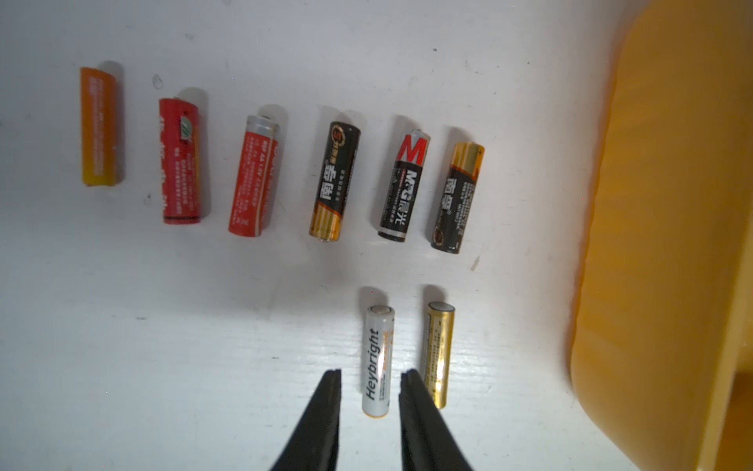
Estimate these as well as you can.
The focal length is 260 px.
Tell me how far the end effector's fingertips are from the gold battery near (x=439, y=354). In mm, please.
Approximately 47mm
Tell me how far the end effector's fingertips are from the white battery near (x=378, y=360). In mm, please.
Approximately 31mm
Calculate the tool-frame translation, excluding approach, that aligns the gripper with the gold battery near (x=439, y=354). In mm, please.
32mm right; 20mm down
